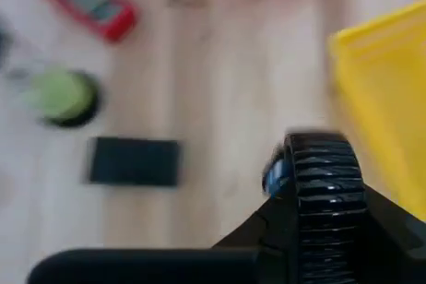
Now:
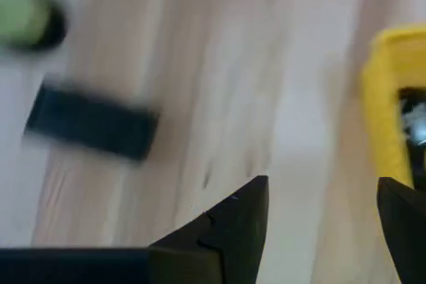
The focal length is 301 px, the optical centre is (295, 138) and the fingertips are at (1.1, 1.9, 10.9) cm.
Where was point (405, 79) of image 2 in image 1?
[369, 70]
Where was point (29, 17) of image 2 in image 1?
[78, 97]
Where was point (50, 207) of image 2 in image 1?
[112, 236]
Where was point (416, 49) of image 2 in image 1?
[368, 43]
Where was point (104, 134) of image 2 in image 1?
[144, 168]
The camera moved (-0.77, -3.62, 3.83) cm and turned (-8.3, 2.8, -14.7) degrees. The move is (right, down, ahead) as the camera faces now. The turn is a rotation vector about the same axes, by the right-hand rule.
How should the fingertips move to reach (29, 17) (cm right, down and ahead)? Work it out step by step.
In image 1: (78, 97)
Lens distortion: small
Corrected for the turn = (78, 97) rotated by (8.3, -2.8, 14.7) degrees = (69, -12)
Shift in x = 69 - 29 = 40 px
Pixels from centre = 69 - 295 = -226 px
Depth = (focal length * move right - pixels from centre * move ahead) / shift = (301 * (-0.77) - (-226) * 3.83) / 40 = (-231.77 - (-865.58)) / 40 = 633.81 / 40 = 15.8 cm
Right of the camera = (x - centre x) * depth / focal length = (29 - 295) * 15.8 / 301 = -14.0 cm
Down from the camera = (y - centre y) * depth / focal length = (17 - 138) * 15.8 / 301 = -6.4 cm
Offset = (right, down, depth) - fingertips = (-14.0, -6.4, 15.8) - (1.1, 1.9, 10.9) = (-15.1, -8.3, 4.9) cm
Between the fingers? no
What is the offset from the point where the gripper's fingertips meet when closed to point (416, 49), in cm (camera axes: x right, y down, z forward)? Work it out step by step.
In image 1: (368, 43)
Lens distortion: small
Corrected for the turn = (368, 43) rotated by (8.3, -2.8, 14.7) degrees = (384, 16)
Shift in y = 16 - 49 = -33 px
Pixels from centre = 16 - 138 = -122 px
Depth = (focal length * move down - pixels from centre * move ahead) / shift = (301 * (-3.62) - (-122) * 3.83) / (-33) = (-1089.62 - (-467.26)) / (-33) = -622.36 / (-33) = 18.9 cm
Right of the camera = (x - centre x) * depth / focal length = (416 - 295) * 18.9 / 301 = 7.6 cm
Down from the camera = (y - centre y) * depth / focal length = (49 - 138) * 18.9 / 301 = -5.6 cm
Offset = (right, down, depth) - fingertips = (7.6, -5.6, 18.9) - (1.1, 1.9, 10.9) = (6.5, -7.5, 8.0) cm
Between the fingers? no
